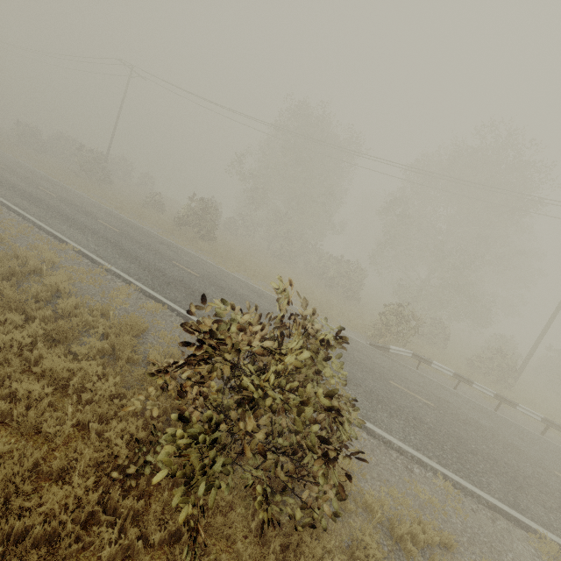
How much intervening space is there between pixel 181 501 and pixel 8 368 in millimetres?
4338

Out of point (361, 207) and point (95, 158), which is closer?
point (95, 158)

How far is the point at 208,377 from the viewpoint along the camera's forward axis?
411cm

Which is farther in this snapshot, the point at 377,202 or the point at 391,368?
the point at 377,202

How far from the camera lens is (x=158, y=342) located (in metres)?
8.04

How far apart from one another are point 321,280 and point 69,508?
82.4 ft

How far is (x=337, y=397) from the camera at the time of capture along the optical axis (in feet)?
13.4

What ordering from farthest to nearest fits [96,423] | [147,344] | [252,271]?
[252,271], [147,344], [96,423]

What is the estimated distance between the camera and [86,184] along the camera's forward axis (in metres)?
26.4

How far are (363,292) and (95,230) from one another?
87.5ft

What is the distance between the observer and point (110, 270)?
434 inches

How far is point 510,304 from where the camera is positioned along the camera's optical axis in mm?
33656

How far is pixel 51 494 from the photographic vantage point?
3.52m

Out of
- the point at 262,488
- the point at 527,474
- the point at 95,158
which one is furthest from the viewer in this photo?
the point at 95,158

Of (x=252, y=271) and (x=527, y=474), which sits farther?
(x=252, y=271)

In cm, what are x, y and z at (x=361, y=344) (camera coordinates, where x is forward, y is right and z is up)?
(1445, 418, -332)

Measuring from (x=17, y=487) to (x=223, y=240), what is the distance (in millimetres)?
23642

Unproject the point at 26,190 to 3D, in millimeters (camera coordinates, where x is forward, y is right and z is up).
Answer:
(16203, -14659, 5190)

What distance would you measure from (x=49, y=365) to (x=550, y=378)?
33048 mm

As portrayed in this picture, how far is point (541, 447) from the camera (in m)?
11.2

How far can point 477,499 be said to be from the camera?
709 cm

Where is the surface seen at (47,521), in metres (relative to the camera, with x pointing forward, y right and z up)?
(3.39, -2.81, -2.91)

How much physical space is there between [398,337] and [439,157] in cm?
2218
